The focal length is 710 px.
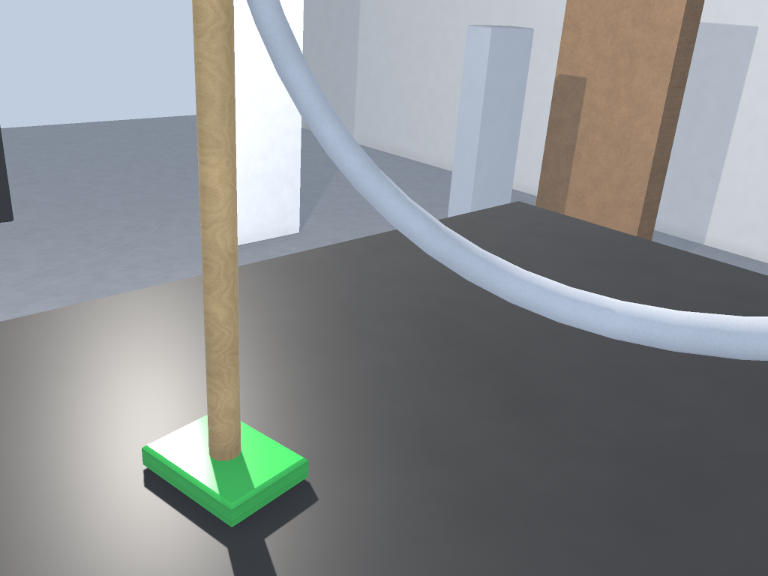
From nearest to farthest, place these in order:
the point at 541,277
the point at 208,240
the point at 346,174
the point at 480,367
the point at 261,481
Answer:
the point at 541,277, the point at 346,174, the point at 208,240, the point at 261,481, the point at 480,367

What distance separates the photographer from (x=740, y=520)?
39.1 centimetres

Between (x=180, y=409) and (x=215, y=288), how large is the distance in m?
0.14

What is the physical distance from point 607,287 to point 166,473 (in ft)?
1.56

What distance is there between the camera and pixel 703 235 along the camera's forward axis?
10.109ft

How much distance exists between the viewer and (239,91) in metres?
2.48

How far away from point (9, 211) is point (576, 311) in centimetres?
28.4

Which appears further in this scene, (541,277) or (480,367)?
(480,367)

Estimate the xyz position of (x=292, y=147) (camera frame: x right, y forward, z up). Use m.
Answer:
(-0.349, 2.716, 0.539)

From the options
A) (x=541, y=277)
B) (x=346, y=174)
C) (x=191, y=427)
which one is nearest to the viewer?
(x=541, y=277)

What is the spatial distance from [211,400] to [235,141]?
5.37 inches

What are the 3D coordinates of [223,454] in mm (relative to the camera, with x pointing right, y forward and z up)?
(-87, 385, -91)

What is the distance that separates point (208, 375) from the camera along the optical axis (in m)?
0.37

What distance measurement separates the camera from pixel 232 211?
33.7 centimetres

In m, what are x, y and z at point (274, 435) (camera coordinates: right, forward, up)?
(-0.068, 0.437, -0.091)

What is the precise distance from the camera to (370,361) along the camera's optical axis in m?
0.53

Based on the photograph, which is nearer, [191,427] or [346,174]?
[346,174]

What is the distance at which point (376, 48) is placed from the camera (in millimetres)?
4305

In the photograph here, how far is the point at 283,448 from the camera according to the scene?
1.314ft

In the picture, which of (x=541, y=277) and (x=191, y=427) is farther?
(x=191, y=427)

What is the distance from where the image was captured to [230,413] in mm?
376

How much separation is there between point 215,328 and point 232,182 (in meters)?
0.07

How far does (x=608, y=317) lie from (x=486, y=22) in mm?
3748
